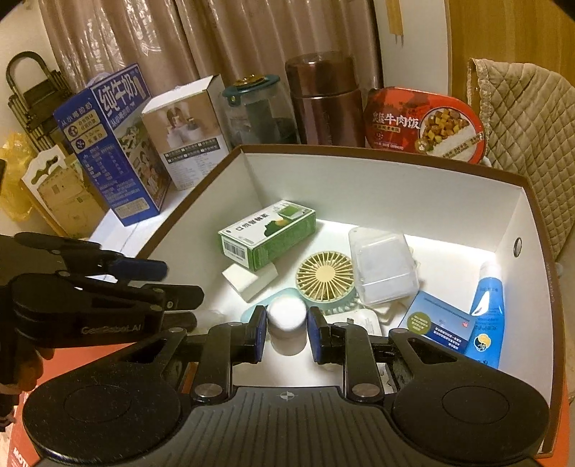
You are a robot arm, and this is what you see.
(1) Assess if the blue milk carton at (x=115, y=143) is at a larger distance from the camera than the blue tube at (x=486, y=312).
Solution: yes
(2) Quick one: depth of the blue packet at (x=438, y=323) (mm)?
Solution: 197 mm, roughly.
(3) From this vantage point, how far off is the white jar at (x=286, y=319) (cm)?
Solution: 13.6 cm, roughly.
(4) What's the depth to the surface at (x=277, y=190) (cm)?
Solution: About 35.6 cm from the camera.
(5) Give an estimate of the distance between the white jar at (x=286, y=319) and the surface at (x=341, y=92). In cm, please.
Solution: It comes to 33.8 cm.
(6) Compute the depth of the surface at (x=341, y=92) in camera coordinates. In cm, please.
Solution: It's 33.5 cm away.
